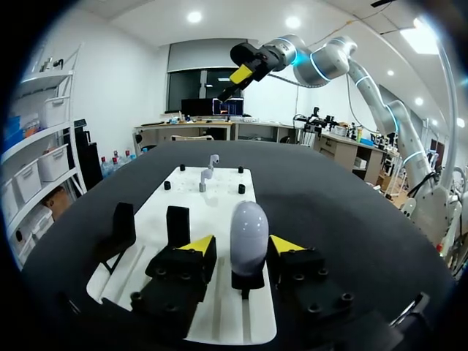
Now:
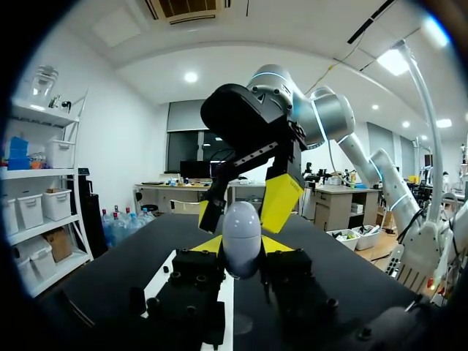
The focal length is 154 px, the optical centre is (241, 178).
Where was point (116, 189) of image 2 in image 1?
[115, 134]
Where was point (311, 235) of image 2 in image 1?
[328, 165]
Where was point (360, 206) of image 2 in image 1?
[364, 162]
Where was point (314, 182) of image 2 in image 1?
[320, 127]
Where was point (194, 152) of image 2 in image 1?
[197, 90]
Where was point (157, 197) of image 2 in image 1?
[157, 137]
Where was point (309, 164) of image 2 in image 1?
[317, 108]
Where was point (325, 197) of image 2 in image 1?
[331, 143]
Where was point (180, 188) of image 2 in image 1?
[181, 125]
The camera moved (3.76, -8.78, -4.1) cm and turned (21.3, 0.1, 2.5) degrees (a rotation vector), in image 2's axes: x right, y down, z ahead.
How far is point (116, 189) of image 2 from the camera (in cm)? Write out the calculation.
Match in image 1: (115, 134)
Lens distortion: too large to triangulate
Depth by eye ≈ 173.4 cm
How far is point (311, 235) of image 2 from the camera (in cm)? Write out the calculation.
Match in image 1: (328, 165)
Lens distortion: too large to triangulate
Depth by eye ≈ 45.3 cm
